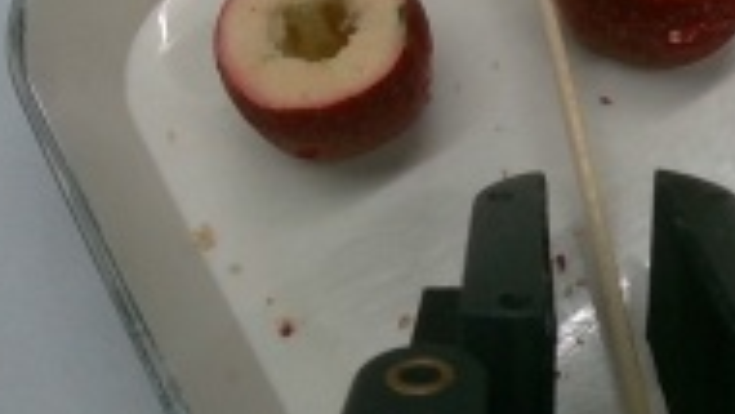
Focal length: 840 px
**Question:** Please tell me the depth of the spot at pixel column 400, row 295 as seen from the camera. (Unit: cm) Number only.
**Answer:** 11.5

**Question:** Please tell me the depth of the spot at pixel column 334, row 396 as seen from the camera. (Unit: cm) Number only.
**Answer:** 11.1

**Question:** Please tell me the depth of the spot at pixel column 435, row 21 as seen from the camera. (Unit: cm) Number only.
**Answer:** 13.4

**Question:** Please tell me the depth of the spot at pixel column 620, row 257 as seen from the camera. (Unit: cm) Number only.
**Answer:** 11.2

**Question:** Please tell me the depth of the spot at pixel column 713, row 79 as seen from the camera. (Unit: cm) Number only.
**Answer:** 12.1

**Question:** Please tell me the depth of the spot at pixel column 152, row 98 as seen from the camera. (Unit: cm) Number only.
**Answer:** 13.7

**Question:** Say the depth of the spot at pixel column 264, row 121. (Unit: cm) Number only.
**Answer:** 11.3

